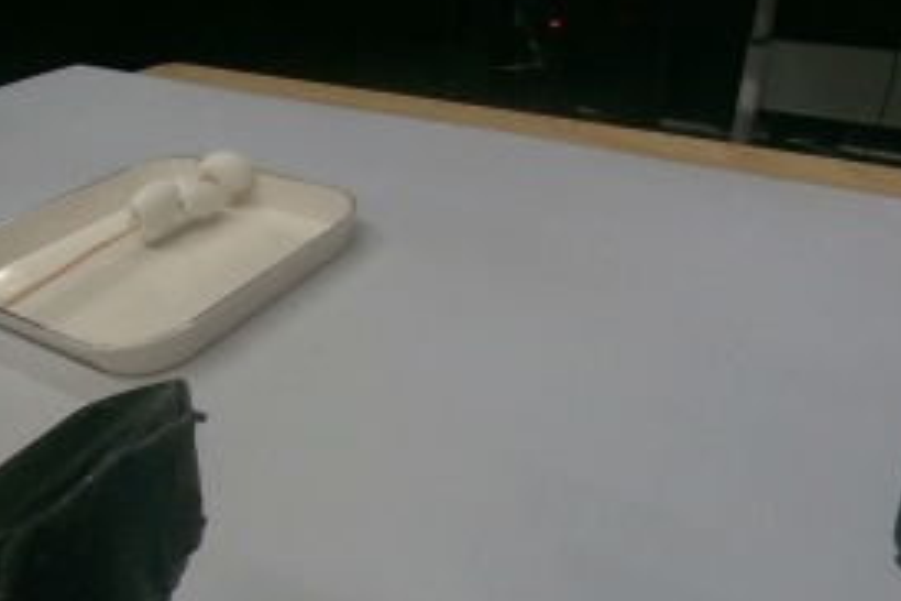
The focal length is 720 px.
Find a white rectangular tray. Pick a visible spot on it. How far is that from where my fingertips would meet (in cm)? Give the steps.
Where the fingertips would meet: pixel (530, 411), depth: about 11.2 cm
White rectangular tray: pixel (146, 302), depth: about 31.1 cm
Ahead = object depth - fingertip depth = 31.1 - 11.2 = 19.9 cm
Right of the fingertips: about -15.1 cm
Down from the fingertips: about -3.6 cm
Straight-line distance = sqrt(ahead^2 + right^2 + down^2) = sqrt(19.9^2 + (-15.1)^2 + (-3.6)^2) = 25.2 cm
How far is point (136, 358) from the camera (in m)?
0.261
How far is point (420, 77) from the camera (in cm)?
161.5
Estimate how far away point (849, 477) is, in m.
0.220
